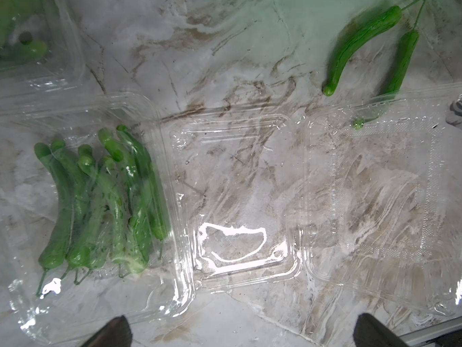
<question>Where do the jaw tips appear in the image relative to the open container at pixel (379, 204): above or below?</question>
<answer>below</answer>
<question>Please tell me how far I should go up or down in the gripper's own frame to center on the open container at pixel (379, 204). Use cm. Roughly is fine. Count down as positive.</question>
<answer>5</answer>
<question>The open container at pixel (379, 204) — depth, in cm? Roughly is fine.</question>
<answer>29</answer>
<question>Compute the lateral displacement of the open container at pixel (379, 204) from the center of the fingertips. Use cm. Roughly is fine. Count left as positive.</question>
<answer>-17</answer>
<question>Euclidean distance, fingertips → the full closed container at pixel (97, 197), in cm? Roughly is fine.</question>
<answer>17</answer>
